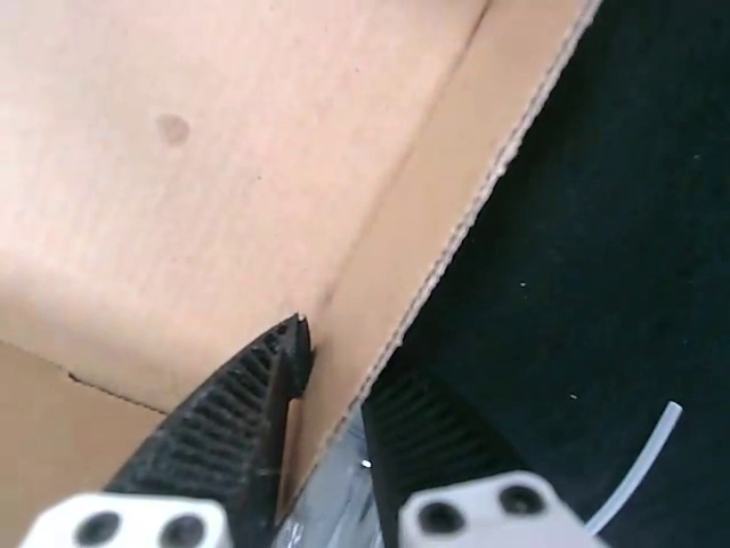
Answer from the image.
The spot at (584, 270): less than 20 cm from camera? Yes.
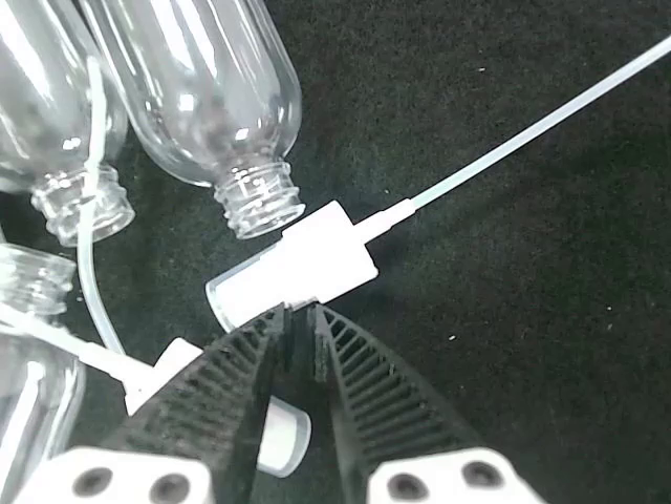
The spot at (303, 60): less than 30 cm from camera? Yes.
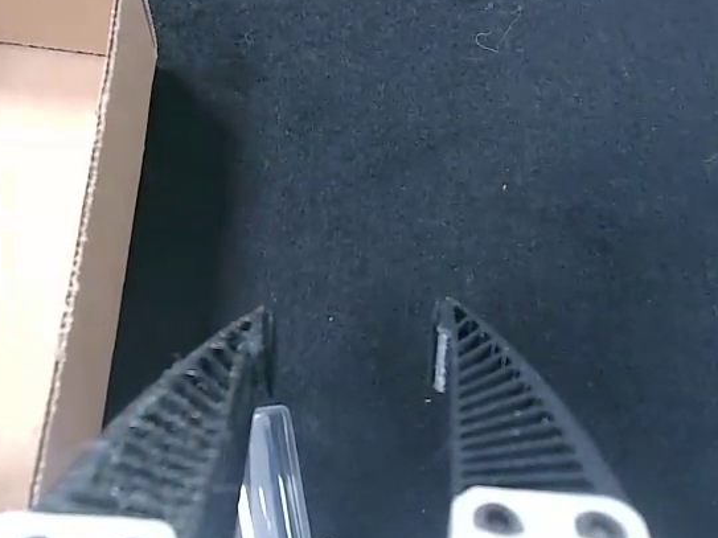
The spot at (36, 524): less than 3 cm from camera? No.
